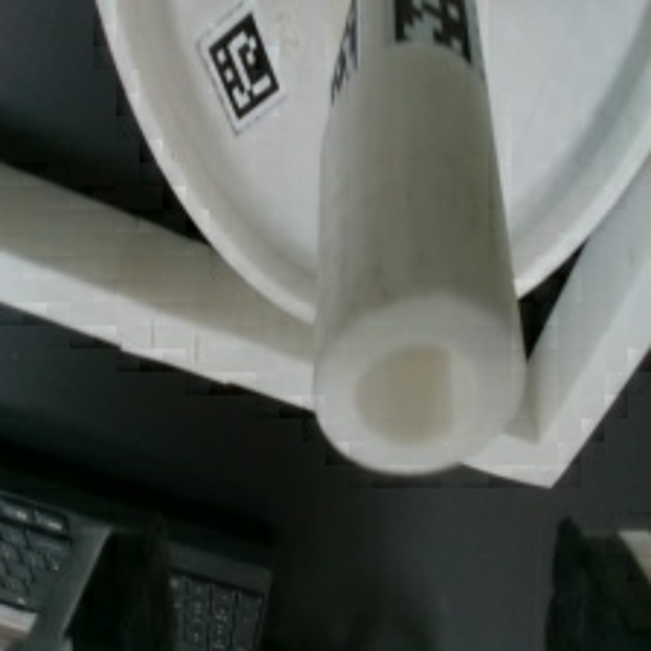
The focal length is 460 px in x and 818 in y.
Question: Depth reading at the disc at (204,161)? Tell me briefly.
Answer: It's roughly 0.191 m from the lens.

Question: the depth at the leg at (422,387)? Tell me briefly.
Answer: Looks like 0.107 m.

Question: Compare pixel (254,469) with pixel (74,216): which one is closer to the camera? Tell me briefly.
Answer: Pixel (74,216).

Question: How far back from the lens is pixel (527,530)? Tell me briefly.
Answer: Its depth is about 0.310 m.

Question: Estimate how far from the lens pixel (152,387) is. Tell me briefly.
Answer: Depth: 0.271 m.

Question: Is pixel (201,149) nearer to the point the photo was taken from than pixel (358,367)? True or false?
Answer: False

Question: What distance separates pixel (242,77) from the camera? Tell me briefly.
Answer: It's about 0.178 m away.

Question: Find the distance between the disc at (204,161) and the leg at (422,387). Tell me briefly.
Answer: Roughly 0.121 m in a straight line.

